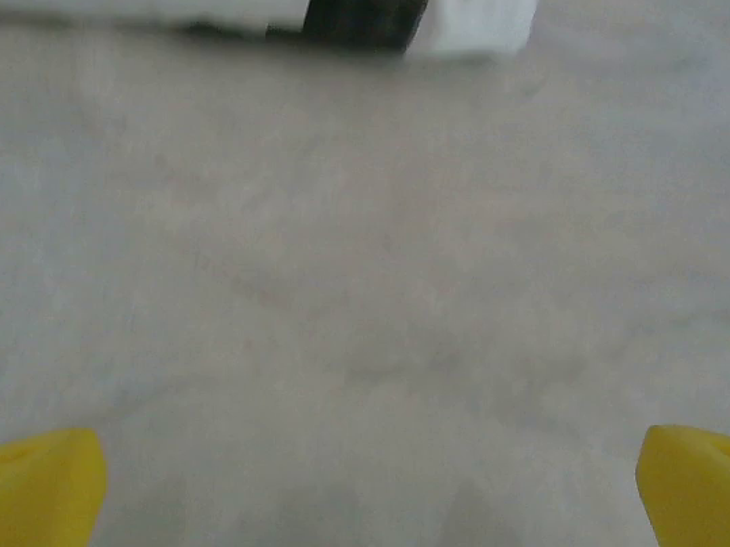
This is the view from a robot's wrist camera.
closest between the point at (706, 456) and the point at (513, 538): The point at (706, 456).
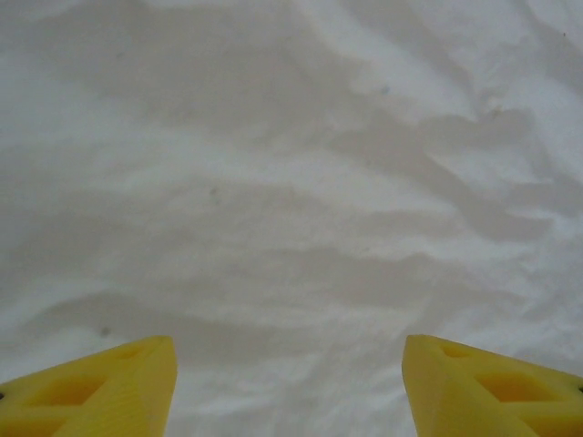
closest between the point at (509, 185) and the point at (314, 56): The point at (314, 56).
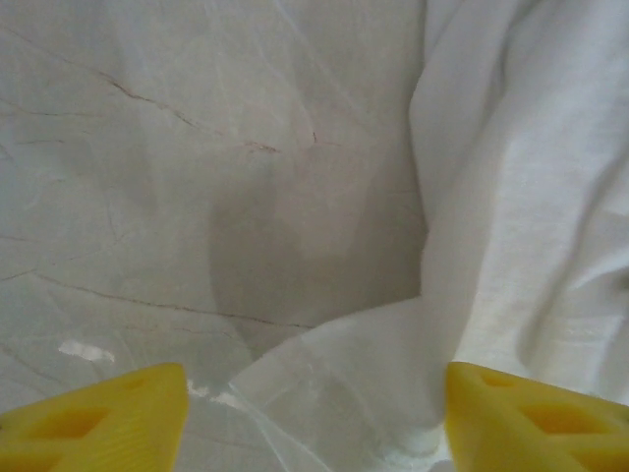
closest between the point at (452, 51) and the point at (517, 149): The point at (517, 149).
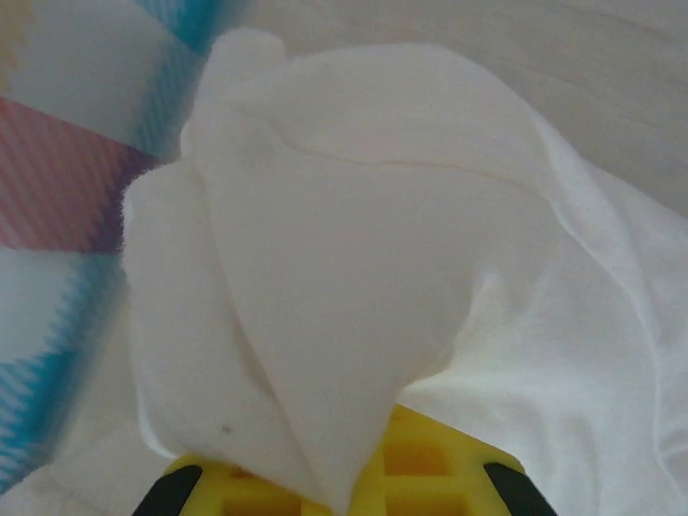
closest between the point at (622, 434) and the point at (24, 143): The point at (622, 434).
